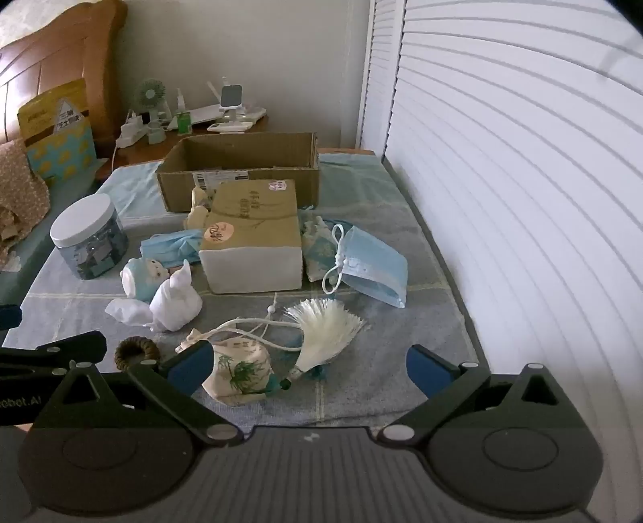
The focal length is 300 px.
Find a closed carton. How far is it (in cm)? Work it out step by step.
Location: (253, 237)
Edge pixels: (203, 238), (300, 234)
Apparent span = √((300 - 203)² + (238 - 234)²) = 97 px
Actual span ≈ 9.1 cm
Depth = focal length · actual span / apparent span = 300 · 9.1 / 97 = 28.1 cm
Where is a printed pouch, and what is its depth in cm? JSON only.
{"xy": [241, 372], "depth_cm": 19.8}
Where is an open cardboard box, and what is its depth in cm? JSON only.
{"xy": [241, 173], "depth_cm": 35.7}
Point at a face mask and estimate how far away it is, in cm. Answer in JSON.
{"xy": [374, 270], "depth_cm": 26.8}
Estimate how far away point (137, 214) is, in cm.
40.2
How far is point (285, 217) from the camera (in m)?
0.290
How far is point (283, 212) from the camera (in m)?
0.296
